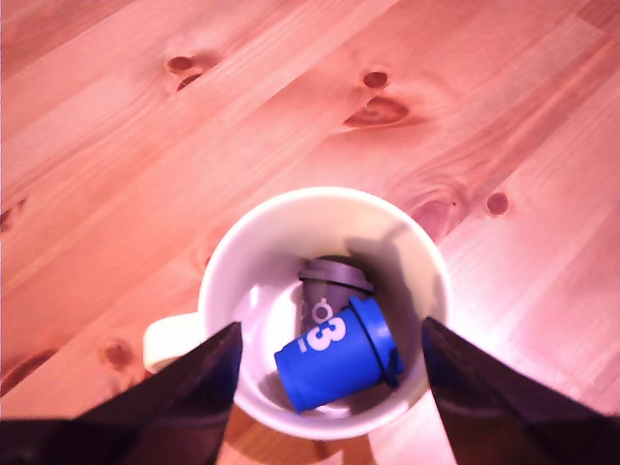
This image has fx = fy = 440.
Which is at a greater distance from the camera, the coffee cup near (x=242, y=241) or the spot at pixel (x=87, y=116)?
the spot at pixel (x=87, y=116)
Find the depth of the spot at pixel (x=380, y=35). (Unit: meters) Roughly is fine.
0.30 meters
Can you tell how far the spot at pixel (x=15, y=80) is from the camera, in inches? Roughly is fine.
12 inches
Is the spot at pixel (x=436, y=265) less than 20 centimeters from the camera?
yes
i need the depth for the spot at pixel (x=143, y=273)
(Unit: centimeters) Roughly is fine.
24 centimeters
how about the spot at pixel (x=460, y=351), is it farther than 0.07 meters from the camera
yes
